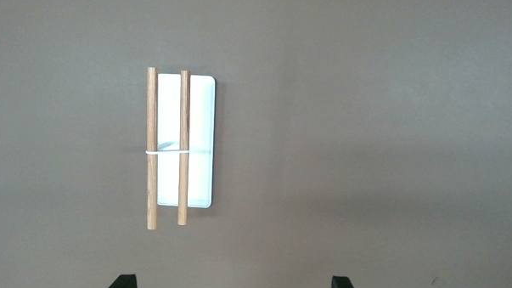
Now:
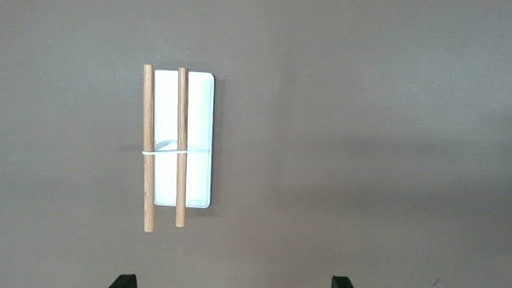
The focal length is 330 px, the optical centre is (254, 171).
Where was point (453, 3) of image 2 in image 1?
[447, 8]
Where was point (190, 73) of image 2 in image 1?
[192, 76]
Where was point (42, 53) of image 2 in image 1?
[49, 57]
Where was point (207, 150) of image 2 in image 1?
[208, 151]
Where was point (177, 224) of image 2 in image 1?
[180, 222]
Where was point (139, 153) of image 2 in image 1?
[142, 153]
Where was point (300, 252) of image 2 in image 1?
[300, 252]
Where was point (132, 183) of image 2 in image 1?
[135, 183]
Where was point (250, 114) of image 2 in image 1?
[250, 115]
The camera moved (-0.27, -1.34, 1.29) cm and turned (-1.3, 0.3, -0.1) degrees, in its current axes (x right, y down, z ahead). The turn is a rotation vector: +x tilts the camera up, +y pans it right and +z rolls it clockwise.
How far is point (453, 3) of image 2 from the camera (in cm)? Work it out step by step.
Match in image 1: (447, 8)
Lens distortion: small
Without the rotation = (447, 8) rotated by (1.3, -0.3, 0.1) degrees = (447, -1)
Parallax in x = 447 - 453 = -6 px, too small to triangulate
Depth ≈ 53.2 cm
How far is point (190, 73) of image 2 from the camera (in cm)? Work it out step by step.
Match in image 1: (192, 76)
Lens distortion: small
Without the rotation = (192, 76) rotated by (1.3, -0.3, 0.1) degrees = (190, 68)
Parallax in y = 68 - 73 = -5 px, too small to triangulate
Depth ≈ 55.7 cm
